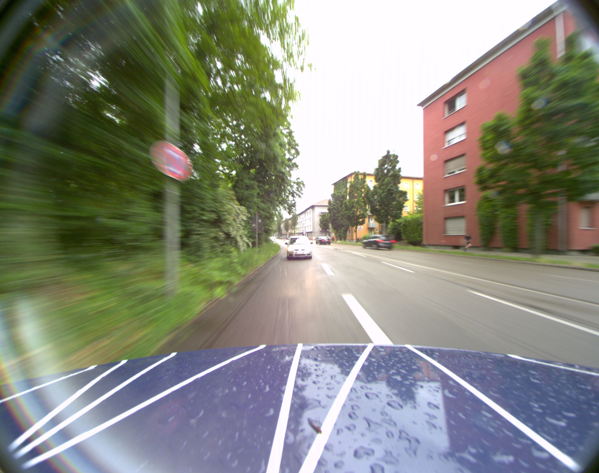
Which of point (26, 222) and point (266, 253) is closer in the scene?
point (26, 222)

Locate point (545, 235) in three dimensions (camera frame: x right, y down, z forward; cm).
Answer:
(1546, -20, 1328)

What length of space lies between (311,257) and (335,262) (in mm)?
3181

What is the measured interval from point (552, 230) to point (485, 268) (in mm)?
8315

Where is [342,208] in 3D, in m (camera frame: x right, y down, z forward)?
(8.79, -6.45, 44.61)

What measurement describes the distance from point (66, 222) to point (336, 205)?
42.4m

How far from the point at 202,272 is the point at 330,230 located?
6057 cm

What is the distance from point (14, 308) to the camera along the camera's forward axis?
2.49 metres

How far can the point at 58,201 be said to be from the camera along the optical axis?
301 cm

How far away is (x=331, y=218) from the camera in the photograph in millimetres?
44638

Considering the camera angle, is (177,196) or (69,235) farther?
(177,196)

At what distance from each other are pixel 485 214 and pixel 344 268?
46.8 feet

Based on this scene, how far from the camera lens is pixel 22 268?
2505 mm

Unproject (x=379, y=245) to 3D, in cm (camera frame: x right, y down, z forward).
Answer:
(774, 68, 2077)

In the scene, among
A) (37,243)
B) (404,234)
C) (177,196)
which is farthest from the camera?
(404,234)

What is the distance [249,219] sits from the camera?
16.3m

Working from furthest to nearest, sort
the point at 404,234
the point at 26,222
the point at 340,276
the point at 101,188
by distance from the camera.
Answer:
1. the point at 404,234
2. the point at 340,276
3. the point at 101,188
4. the point at 26,222

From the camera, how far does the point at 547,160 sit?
10534 millimetres

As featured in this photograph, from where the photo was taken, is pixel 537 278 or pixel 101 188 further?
pixel 537 278

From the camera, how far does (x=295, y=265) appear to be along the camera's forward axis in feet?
38.2

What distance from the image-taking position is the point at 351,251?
1986cm

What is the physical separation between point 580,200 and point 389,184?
47.5 ft

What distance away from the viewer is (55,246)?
11.7 ft
